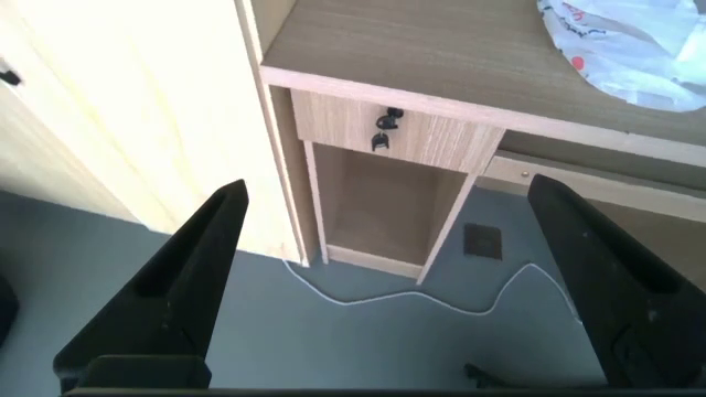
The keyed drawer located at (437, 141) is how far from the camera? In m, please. 0.511
